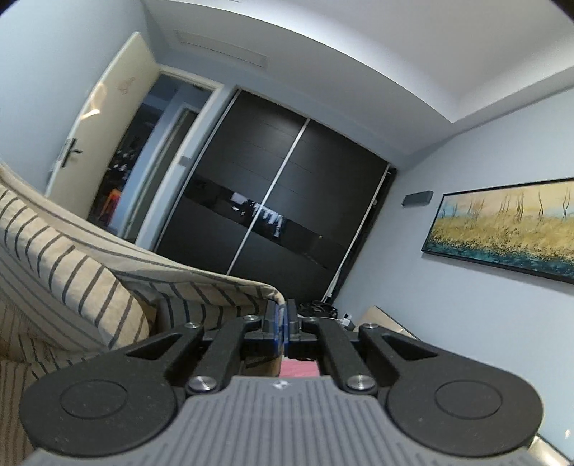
Depth of the spot at pixel (168, 48) from the viewer? (in metres)
Answer:
Maybe 2.06 meters.
what depth is the spot at pixel (304, 15) at
(in metres)
Answer:
It's roughly 1.32 meters from the lens.
For this image, determine the depth of the spot at pixel (358, 239). (in metres)
Answer:
The depth is 2.46 meters.
What distance is the spot at pixel (163, 185) from the camera at? (in metres)
Answer:
I'd say 2.26 meters.
